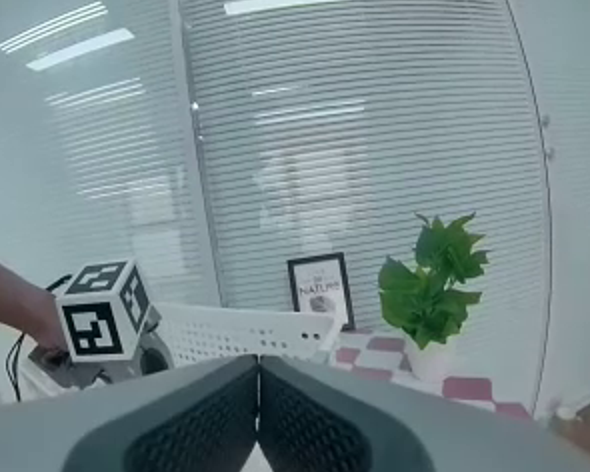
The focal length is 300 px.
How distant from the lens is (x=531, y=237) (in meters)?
0.85

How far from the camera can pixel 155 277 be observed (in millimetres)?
827

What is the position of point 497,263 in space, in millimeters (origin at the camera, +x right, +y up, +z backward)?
(623, -90, -855)

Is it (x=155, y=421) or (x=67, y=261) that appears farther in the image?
(x=67, y=261)

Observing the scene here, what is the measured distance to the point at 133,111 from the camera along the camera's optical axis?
75.8 centimetres

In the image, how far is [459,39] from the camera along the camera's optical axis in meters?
0.77

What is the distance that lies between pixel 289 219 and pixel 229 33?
56.9 cm

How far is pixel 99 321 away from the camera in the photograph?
0.756 feet

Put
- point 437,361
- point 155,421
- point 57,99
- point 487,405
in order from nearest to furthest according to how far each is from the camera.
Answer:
point 155,421 → point 487,405 → point 437,361 → point 57,99

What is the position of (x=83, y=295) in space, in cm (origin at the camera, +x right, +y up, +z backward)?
(-18.4, -5.5, -22.7)

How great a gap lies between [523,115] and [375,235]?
0.63 meters

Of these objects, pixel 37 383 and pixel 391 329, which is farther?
pixel 391 329

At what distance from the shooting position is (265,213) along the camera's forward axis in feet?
2.68

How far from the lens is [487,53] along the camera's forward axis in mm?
775

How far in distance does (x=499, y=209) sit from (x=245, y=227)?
76.0cm

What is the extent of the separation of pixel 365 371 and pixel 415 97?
72.4 centimetres

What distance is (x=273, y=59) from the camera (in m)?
0.76

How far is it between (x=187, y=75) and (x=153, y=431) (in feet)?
2.88

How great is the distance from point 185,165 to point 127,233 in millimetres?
269

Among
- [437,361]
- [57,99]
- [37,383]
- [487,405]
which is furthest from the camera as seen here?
[57,99]

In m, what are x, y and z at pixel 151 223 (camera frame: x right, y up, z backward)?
(-0.412, 0.034, -0.805)

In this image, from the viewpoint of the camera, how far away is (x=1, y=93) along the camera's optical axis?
2.314 ft
